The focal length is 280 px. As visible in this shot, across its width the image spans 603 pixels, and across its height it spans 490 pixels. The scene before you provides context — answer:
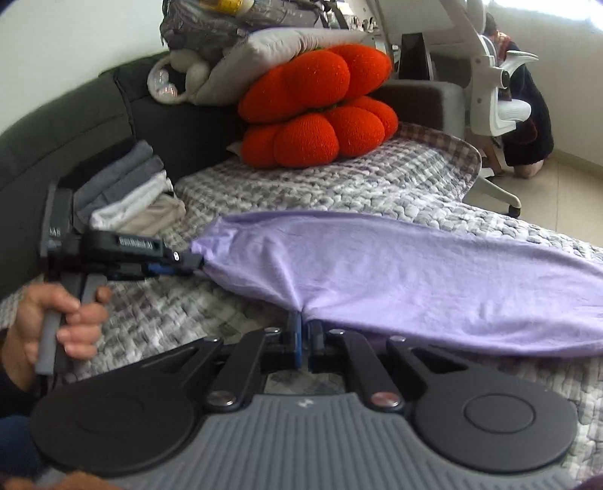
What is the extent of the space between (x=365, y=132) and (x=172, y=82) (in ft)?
1.832

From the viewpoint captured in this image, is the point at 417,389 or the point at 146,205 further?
the point at 146,205

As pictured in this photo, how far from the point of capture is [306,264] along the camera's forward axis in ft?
0.879

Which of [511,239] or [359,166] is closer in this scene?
[511,239]

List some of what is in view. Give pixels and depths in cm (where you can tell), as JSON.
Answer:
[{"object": "white office chair", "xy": [493, 95], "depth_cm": 56.6}, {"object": "floor", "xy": [568, 188]}, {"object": "grey checked quilt", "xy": [339, 181]}, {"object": "long purple garment", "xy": [377, 271], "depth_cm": 24.3}, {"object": "orange knotted cushion", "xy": [320, 117], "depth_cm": 52.5}]

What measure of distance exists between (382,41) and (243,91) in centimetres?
64.1

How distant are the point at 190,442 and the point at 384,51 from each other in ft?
3.964

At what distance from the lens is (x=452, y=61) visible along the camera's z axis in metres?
0.616

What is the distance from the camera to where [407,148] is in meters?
0.569

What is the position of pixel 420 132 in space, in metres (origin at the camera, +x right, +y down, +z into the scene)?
(0.286, -0.288, 0.602)

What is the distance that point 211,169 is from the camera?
0.668 meters

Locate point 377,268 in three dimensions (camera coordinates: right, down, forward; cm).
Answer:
(6.7, 1.7, 24.7)

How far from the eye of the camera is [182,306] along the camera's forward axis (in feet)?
0.871

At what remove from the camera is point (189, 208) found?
1.673 feet

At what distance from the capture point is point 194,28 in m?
0.484

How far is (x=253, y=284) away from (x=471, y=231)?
234 mm

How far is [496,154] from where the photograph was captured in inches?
44.82

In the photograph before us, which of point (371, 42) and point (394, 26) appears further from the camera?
point (371, 42)
